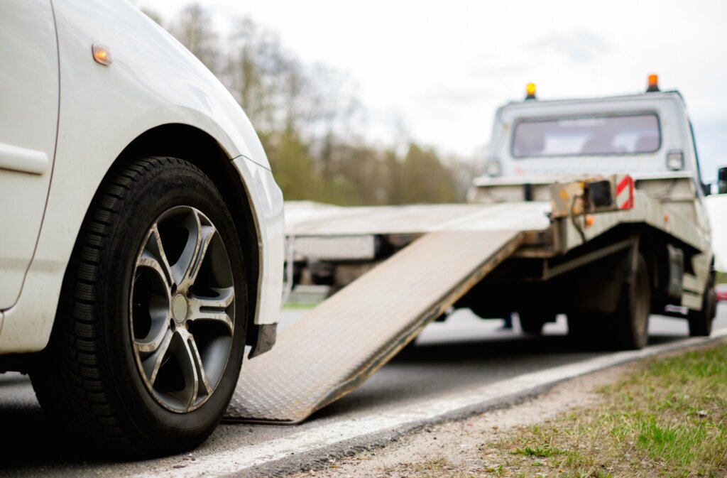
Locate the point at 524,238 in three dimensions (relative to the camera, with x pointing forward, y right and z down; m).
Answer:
(5.45, 1.05, 0.00)

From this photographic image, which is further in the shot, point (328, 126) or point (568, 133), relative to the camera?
point (328, 126)

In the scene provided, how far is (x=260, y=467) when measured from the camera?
2.54 meters

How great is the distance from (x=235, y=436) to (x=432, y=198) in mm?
43284

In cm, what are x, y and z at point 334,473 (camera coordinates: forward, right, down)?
(258, -9, 73)

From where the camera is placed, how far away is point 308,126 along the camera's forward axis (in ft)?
118

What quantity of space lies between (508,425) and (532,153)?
20.5ft

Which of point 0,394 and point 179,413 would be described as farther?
point 0,394

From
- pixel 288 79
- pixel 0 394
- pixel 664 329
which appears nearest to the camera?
pixel 0 394

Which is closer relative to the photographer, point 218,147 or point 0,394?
point 218,147

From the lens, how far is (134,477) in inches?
92.7

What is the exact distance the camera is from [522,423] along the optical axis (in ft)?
11.2

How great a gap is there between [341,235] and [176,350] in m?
3.30

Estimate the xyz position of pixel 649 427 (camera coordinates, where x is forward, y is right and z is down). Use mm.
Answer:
(3119, 1069, 707)

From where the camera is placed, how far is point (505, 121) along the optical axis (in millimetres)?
9500

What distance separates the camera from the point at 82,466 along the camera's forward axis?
2486 mm

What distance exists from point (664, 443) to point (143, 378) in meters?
1.77

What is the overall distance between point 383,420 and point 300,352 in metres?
0.71

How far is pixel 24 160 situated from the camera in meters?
2.04

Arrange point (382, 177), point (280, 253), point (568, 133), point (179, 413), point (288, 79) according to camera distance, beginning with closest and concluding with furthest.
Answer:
1. point (179, 413)
2. point (280, 253)
3. point (568, 133)
4. point (288, 79)
5. point (382, 177)

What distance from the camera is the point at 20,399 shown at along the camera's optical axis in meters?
3.88

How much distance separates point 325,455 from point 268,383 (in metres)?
0.97

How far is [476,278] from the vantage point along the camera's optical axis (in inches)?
191
